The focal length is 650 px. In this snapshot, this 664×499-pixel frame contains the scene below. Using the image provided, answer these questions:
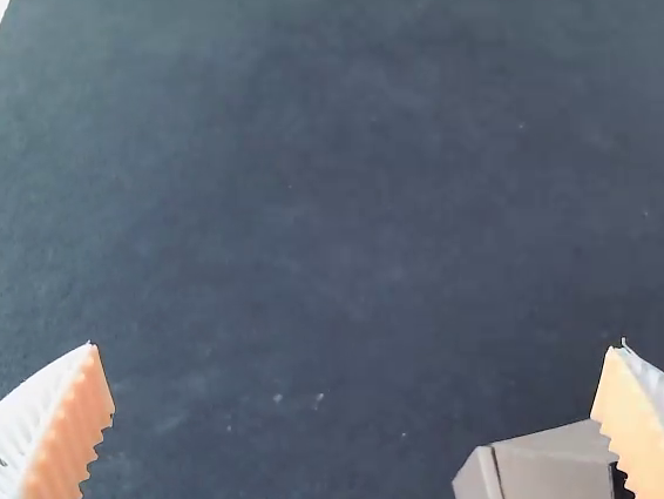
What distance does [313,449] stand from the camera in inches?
14.60

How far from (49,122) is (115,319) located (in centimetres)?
22.8

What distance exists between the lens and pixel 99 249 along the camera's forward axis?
1.486 feet

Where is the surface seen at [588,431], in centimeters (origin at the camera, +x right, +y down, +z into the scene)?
(12.3, 8.8, 28.0)

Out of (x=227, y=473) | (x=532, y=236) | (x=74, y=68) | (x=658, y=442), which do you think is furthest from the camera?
(x=74, y=68)

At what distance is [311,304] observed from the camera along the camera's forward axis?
425 mm

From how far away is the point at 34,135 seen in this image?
1.720ft

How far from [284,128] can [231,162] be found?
0.173 ft

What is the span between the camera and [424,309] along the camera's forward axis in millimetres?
421

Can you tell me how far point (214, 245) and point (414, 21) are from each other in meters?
0.306

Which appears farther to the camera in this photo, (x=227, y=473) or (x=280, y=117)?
(x=280, y=117)

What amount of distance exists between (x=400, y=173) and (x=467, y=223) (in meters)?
0.066

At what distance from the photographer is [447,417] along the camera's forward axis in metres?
0.379

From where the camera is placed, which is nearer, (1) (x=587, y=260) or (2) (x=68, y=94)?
(1) (x=587, y=260)

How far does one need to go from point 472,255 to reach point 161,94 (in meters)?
0.303

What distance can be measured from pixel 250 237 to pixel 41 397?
35.1 centimetres

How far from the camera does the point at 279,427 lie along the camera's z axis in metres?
0.379

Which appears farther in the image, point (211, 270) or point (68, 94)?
point (68, 94)

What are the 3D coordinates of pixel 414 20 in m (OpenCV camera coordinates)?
(0.079, -0.223, 0.594)

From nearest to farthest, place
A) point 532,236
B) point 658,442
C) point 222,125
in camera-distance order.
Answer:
1. point 658,442
2. point 532,236
3. point 222,125

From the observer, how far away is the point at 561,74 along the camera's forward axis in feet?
1.809

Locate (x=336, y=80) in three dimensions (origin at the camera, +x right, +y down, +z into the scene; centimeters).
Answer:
(0.3, -14.6, 54.5)

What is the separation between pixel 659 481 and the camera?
0.294 feet
